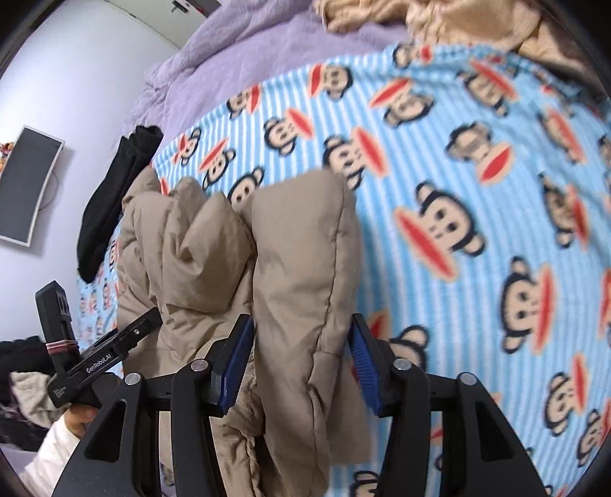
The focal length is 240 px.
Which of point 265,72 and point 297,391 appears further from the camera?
point 265,72

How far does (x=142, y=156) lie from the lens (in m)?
0.430

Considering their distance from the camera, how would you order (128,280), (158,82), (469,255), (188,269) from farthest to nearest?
(158,82) > (128,280) > (469,255) > (188,269)

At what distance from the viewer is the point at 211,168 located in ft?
1.076

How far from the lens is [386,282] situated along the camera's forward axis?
191 millimetres

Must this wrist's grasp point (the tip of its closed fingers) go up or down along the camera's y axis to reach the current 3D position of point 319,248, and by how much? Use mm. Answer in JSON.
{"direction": "up", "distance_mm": 43}

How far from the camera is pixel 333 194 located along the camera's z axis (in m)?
0.121

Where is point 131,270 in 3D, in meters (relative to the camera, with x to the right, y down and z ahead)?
(-0.170, 0.009, 0.195)

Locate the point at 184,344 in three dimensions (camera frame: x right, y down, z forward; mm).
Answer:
(-85, 62, 151)

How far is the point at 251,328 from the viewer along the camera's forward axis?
0.364ft

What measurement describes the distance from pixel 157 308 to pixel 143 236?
2.85 inches

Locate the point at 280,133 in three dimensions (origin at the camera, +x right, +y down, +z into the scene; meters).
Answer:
(-0.025, -0.171, 0.281)

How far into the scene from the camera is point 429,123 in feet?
0.645

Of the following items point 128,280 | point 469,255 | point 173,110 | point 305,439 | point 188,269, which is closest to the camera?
point 305,439

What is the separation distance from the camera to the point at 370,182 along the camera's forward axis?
216 millimetres

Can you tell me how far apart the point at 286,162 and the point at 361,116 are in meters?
0.109

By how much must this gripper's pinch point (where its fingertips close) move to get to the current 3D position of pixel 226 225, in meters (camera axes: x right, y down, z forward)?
(-0.048, -0.060, 0.017)

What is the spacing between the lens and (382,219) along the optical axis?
0.667 ft

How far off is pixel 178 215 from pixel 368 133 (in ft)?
0.703

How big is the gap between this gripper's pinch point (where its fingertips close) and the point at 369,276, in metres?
0.095

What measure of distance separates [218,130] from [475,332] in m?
0.437

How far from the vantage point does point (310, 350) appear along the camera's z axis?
0.106 m

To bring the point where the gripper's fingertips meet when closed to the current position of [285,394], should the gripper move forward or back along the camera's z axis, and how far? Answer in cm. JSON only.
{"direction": "back", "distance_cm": 2.9}

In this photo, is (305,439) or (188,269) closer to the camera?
(305,439)

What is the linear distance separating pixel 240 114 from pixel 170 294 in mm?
310

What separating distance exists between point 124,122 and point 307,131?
3.450 feet

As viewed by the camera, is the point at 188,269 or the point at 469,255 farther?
the point at 469,255
